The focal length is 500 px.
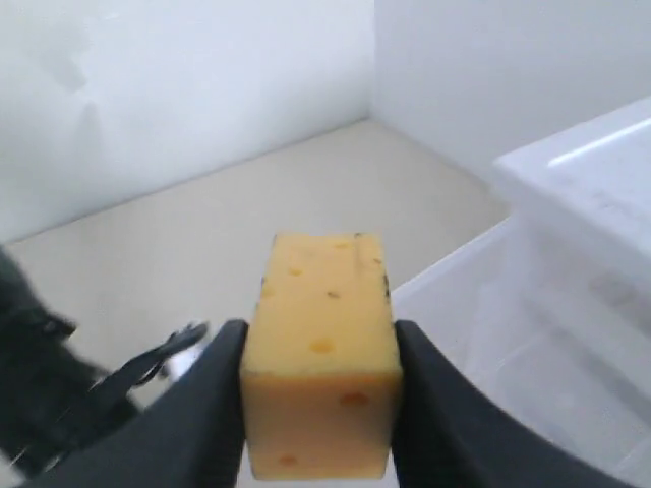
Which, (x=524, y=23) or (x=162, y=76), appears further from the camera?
(x=162, y=76)

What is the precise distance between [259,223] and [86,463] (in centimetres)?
63.7

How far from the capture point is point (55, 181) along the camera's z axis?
705 millimetres

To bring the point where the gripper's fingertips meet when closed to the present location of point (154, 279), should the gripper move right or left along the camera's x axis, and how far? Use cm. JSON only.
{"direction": "left", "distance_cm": 21.0}

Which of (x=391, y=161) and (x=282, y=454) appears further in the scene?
(x=391, y=161)

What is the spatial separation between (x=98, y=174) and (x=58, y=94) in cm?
12.6

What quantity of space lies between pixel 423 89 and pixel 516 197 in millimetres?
521

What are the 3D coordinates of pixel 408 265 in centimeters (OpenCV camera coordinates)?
(9.9, 5.0, 58.5)

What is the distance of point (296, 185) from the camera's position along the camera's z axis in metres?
0.77

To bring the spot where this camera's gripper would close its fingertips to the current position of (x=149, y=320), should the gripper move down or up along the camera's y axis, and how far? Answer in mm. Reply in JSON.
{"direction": "down", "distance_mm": 78}

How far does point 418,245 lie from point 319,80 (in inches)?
14.22

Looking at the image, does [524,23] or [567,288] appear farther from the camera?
[524,23]

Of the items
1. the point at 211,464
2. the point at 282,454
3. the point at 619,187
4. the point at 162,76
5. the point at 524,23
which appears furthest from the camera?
the point at 162,76

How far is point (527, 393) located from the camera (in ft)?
1.08

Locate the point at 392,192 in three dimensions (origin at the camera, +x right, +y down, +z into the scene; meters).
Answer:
(0.099, -0.044, 0.719)

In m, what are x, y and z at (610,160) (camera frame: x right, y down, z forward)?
(0.151, -0.033, 0.266)

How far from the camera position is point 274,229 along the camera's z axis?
68.1cm

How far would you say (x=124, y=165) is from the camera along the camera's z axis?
2.430 feet

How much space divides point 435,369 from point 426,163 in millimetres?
705

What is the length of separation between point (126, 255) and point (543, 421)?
1.772 ft

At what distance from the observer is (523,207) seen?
0.25m

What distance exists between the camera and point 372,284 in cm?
12.0

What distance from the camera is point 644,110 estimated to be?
0.30m

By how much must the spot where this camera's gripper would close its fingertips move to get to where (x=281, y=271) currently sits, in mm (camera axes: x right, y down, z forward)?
(-10, -20, 5)

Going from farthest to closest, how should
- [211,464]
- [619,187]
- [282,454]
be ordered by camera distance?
[619,187], [282,454], [211,464]

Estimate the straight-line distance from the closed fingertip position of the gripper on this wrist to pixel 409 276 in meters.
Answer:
0.46

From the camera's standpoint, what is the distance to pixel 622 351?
0.25 meters
